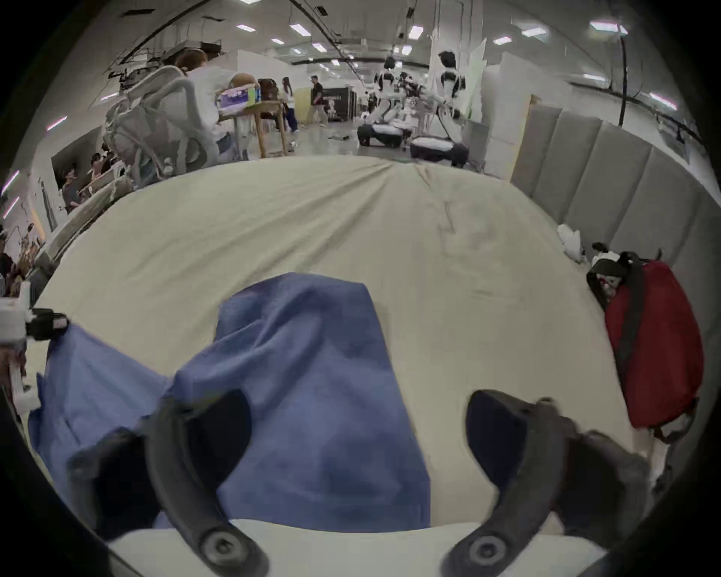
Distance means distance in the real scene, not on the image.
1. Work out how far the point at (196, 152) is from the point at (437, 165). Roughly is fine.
approximately 1.13 meters
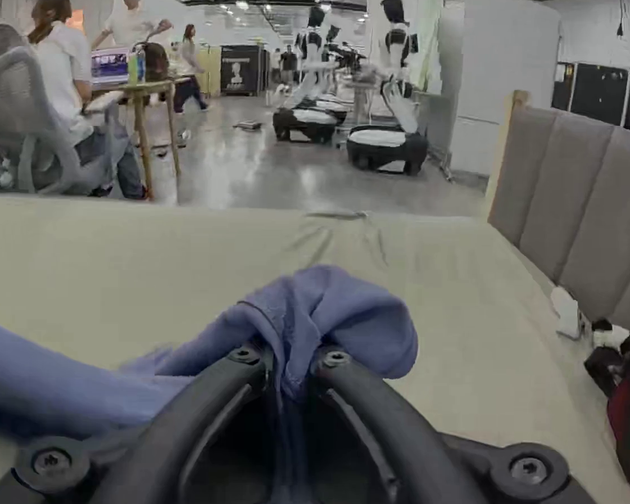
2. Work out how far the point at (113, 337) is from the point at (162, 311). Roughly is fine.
approximately 0.09 meters
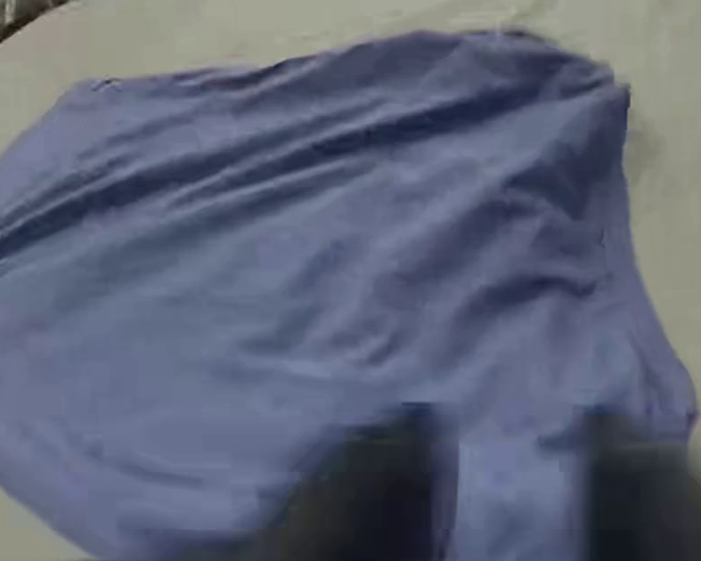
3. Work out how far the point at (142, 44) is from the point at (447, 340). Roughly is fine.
approximately 0.69 meters
